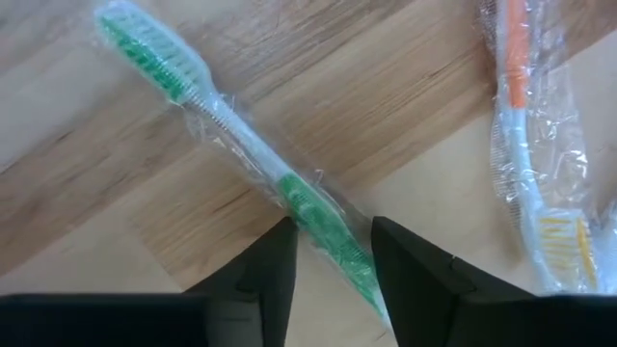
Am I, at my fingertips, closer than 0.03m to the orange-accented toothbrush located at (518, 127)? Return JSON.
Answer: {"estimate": false}
